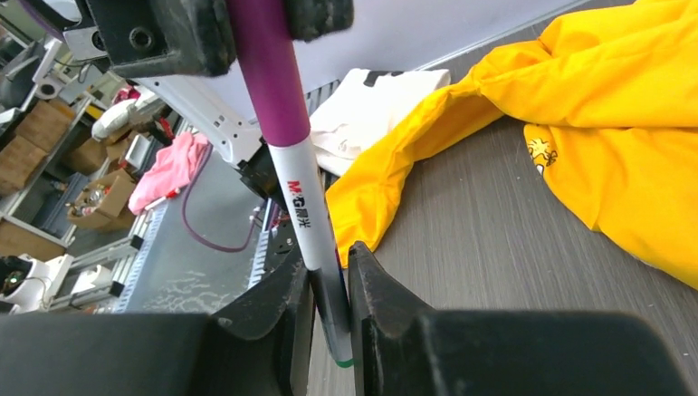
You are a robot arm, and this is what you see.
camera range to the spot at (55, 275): 0.94 m
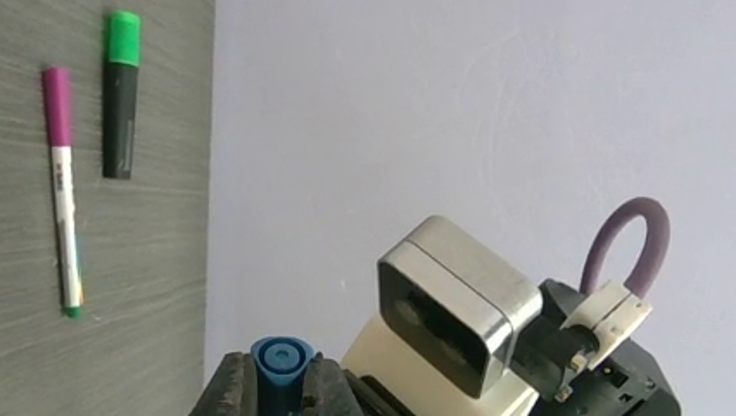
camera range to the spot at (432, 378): 0.23 m
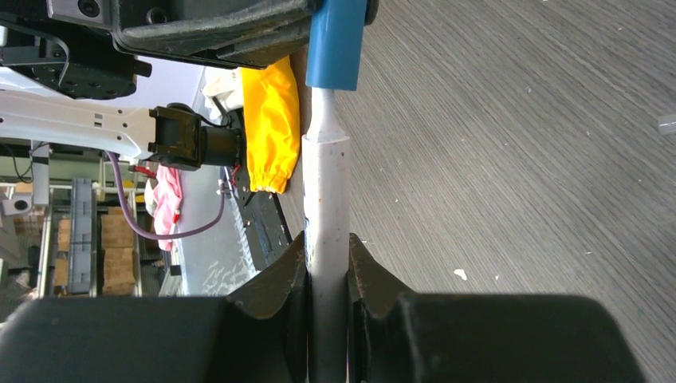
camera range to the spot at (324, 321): 0.10 m
